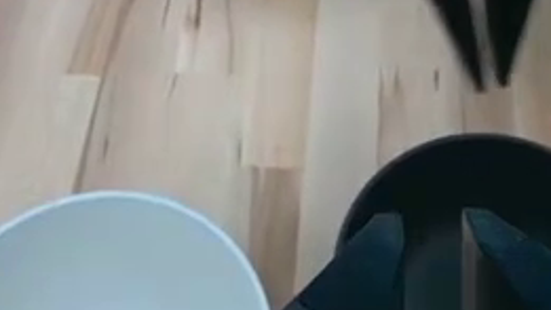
point column 535, row 148 to point column 414, row 279 straight line (cm): 9.4
point column 414, row 279 compared to point column 393, row 1, nearer: point column 414, row 279
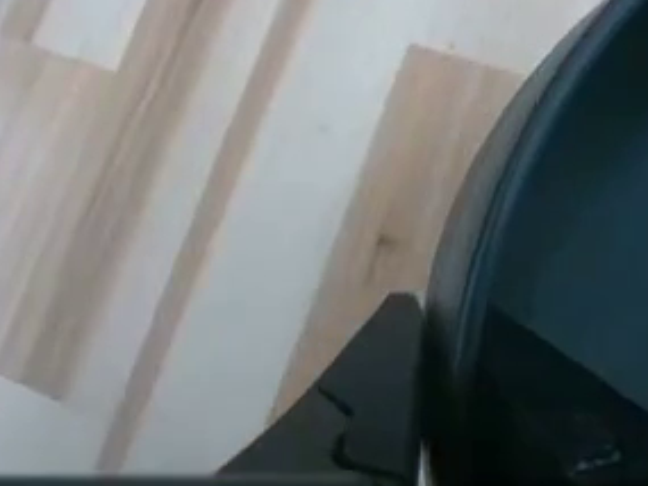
point column 417, row 219 to point column 385, row 26 straight line (cm): 6.1
point column 417, row 219 compared to point column 601, row 264, nearer: point column 601, row 264
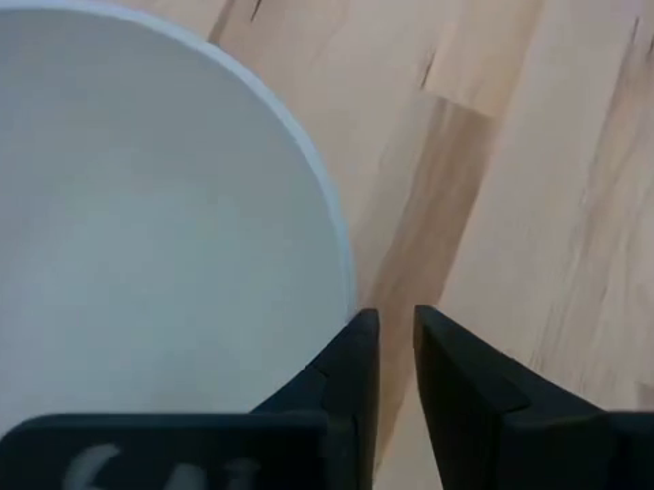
point column 3, row 467 to point column 12, row 159 straight line (cm): 14.9
point column 594, row 56 compared to point column 413, row 410, nearer: point column 413, row 410
